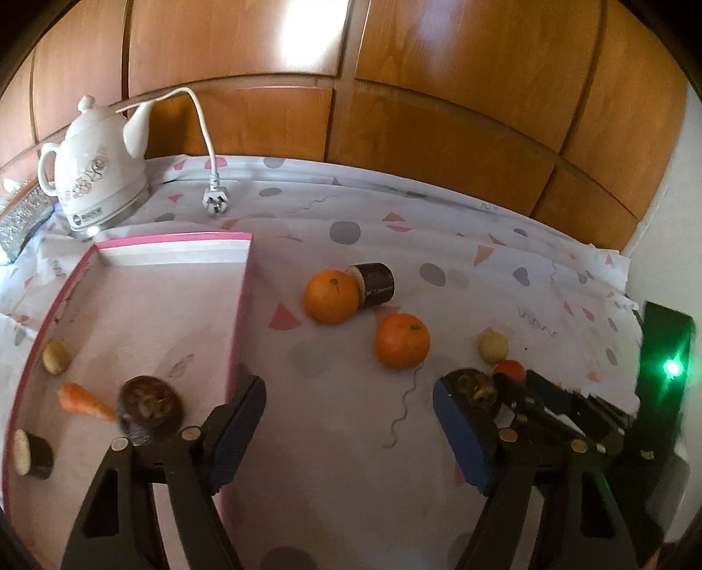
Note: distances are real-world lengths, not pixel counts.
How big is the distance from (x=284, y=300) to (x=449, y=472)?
174 mm

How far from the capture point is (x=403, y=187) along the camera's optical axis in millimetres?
374

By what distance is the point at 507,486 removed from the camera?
0.162 ft

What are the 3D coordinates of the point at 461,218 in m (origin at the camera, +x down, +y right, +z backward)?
(-0.129, 0.167, -0.359)

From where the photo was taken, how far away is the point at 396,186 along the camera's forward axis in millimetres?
372

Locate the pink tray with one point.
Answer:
(239, 316)

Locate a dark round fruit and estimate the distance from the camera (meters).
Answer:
(149, 406), 0.109 meters

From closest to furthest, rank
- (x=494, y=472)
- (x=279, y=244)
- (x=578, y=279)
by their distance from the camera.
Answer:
(x=494, y=472) → (x=279, y=244) → (x=578, y=279)

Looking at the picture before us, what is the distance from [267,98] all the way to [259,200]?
16.4 centimetres

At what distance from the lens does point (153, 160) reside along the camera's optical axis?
0.313 metres

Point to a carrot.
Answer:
(81,400)

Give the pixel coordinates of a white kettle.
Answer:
[94, 176]

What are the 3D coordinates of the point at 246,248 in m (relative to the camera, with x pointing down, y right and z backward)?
(-0.048, -0.085, -0.211)

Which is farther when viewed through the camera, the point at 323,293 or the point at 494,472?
the point at 323,293

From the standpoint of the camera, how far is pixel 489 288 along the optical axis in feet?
0.892

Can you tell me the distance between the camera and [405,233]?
269 mm

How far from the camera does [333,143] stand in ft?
1.136

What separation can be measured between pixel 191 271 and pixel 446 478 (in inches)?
10.04

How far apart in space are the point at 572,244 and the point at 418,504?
55.6cm

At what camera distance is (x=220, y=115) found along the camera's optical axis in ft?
0.971

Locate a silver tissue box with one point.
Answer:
[20,222]

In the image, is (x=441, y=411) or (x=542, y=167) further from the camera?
(x=542, y=167)
